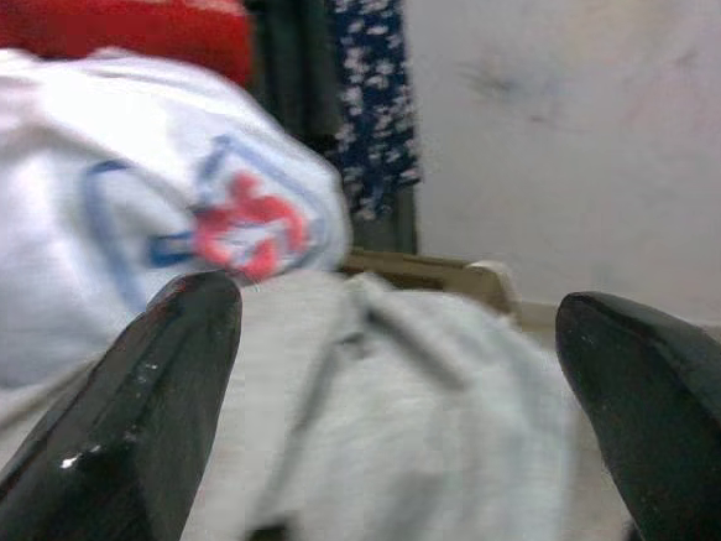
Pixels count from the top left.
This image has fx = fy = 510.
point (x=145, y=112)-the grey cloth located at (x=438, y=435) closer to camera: The grey cloth located at (x=438, y=435).
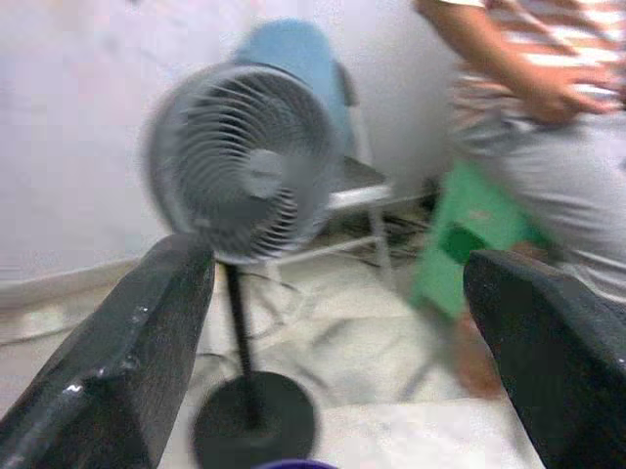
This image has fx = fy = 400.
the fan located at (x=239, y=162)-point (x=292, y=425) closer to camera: The fan located at (x=239, y=162).
